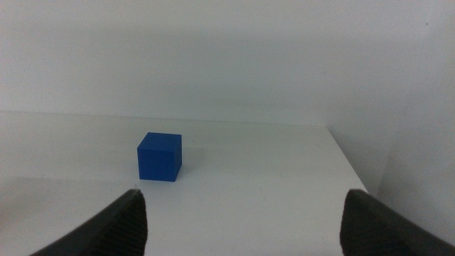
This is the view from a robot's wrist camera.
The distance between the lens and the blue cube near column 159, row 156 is 436 millimeters.
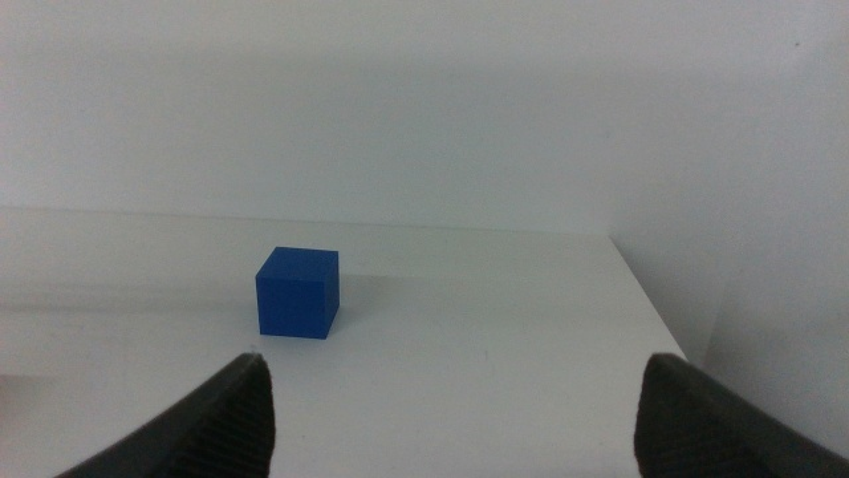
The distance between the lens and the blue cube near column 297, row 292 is 434 millimeters.
